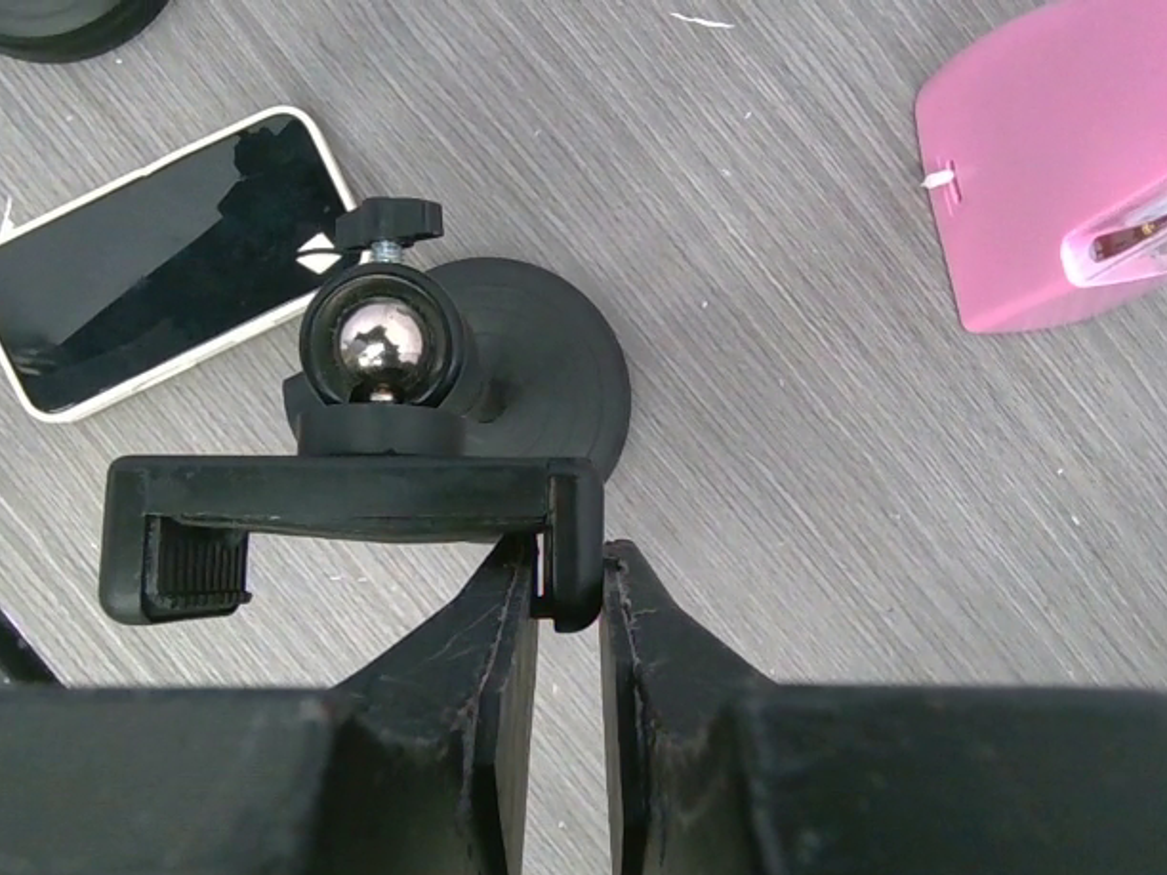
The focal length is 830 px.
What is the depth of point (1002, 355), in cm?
34.0
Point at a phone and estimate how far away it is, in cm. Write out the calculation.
Position in the image: (184, 258)
Edge pixels: (127, 176), (212, 355)
Size in the image = √((212 − 127)² + (355 − 176)²) = 198 px
Actual size ≈ 7.8 cm
Depth = focal length × actual size ÷ size in the image = 830 × 7.8 ÷ 198 = 32.7 cm
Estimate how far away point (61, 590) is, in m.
0.336
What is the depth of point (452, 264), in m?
0.323
